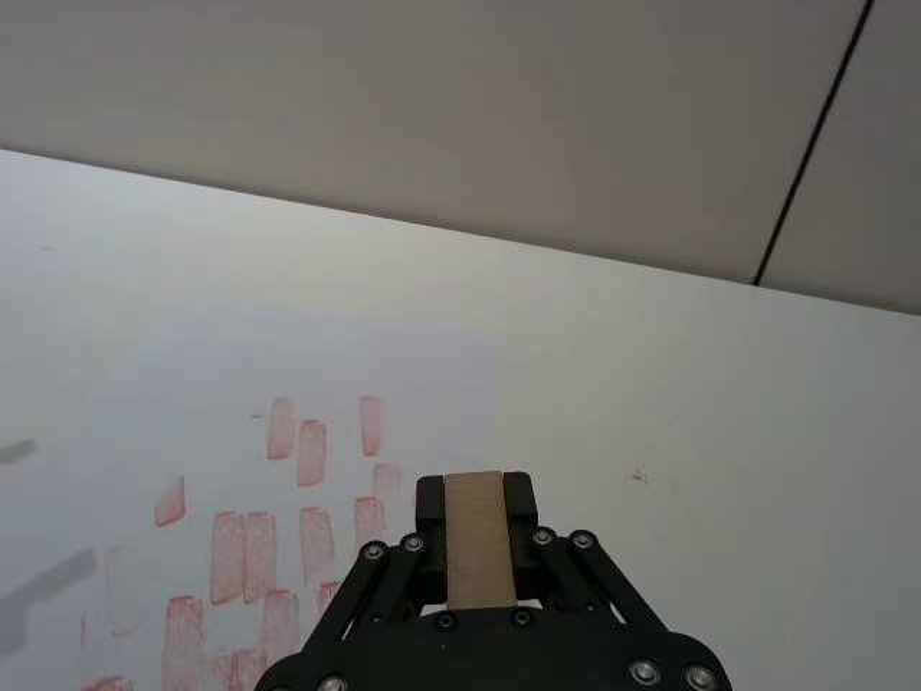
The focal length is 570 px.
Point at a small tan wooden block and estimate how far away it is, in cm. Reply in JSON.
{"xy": [481, 582], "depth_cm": 14.0}
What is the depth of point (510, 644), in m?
0.104
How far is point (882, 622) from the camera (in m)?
0.229
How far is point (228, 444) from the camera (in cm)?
28.2
